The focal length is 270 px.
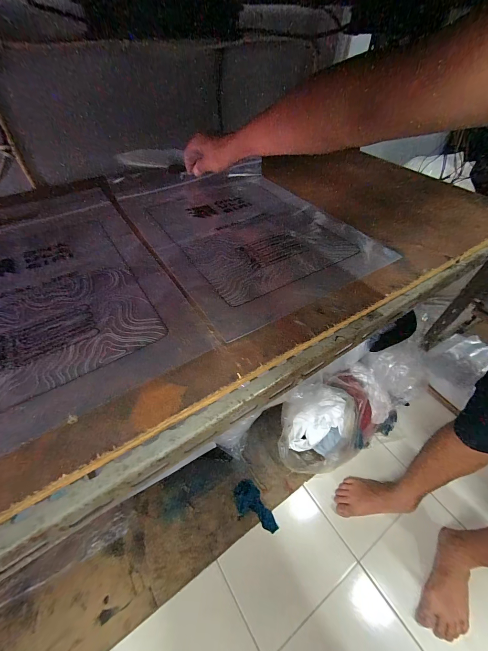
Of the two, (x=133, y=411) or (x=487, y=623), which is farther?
(x=487, y=623)

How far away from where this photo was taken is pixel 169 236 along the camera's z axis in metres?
0.44

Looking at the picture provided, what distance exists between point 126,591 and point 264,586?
0.34 m

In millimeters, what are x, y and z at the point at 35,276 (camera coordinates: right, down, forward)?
(-277, -66, 364)

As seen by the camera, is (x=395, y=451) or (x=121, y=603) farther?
(x=395, y=451)

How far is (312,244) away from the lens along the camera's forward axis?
421 millimetres

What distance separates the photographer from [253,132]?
1.362ft

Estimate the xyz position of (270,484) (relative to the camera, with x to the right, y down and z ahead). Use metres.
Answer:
(0.080, 0.481, 0.826)

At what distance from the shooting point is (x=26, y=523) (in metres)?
0.20

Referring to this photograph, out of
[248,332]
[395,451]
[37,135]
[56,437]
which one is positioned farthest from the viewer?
[395,451]

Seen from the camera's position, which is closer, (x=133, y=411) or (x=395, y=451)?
(x=133, y=411)

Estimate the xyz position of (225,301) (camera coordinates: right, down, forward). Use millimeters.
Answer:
(-23, -29, 337)

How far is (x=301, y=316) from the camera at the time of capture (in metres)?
0.32

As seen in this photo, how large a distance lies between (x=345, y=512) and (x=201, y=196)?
89.0 cm

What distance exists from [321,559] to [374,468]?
0.31m

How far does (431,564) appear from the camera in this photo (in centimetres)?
68.7

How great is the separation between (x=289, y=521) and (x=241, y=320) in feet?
2.42

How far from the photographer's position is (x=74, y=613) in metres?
0.65

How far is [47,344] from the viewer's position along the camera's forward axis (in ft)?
0.96

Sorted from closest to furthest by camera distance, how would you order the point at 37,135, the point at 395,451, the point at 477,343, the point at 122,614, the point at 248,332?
the point at 248,332 → the point at 37,135 → the point at 122,614 → the point at 395,451 → the point at 477,343

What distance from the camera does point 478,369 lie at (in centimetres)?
101.9

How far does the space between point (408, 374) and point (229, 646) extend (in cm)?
82.9

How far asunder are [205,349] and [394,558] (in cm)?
83.0
